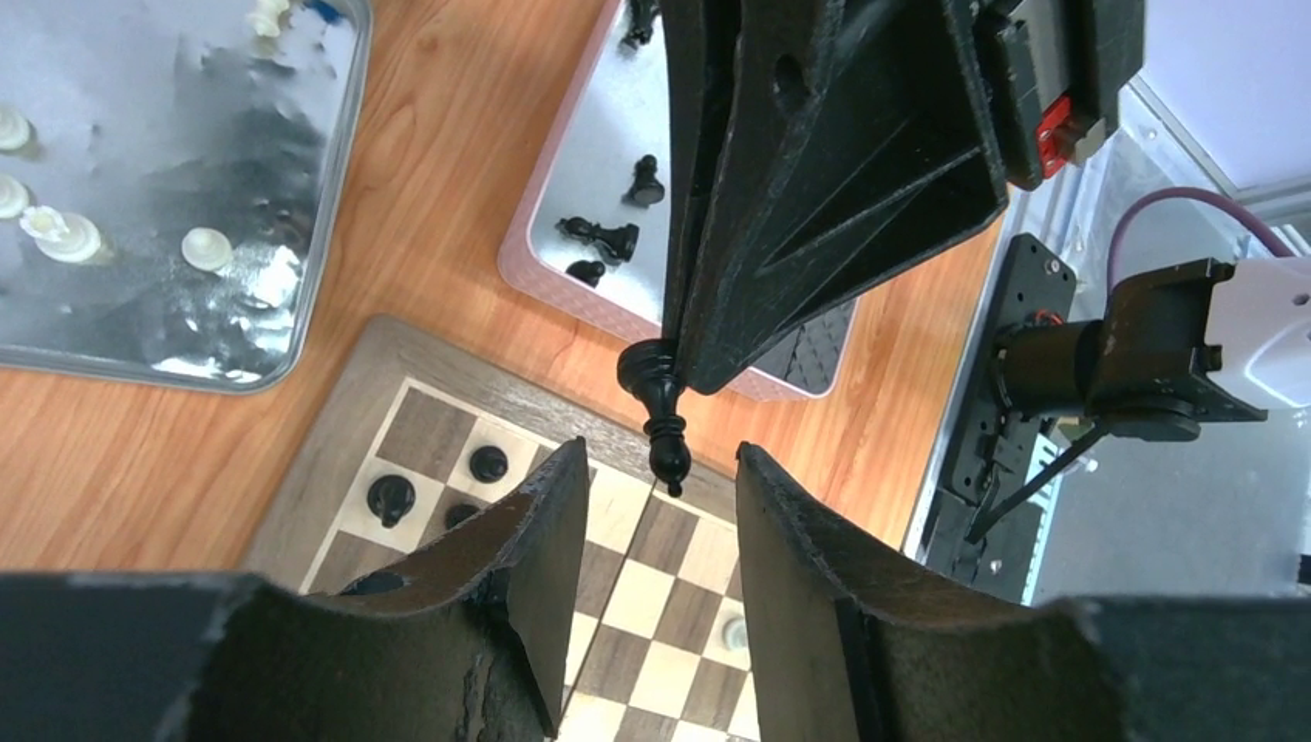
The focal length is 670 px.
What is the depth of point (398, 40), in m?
0.298
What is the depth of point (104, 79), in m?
0.248
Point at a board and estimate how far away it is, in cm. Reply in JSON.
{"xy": [425, 402], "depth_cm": 27.2}
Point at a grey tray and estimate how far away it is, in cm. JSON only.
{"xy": [194, 115], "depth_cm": 26.0}
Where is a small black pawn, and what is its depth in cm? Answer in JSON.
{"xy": [643, 194], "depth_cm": 34.3}
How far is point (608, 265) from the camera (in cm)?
33.4
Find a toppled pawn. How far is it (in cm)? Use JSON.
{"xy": [612, 240], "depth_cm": 32.4}
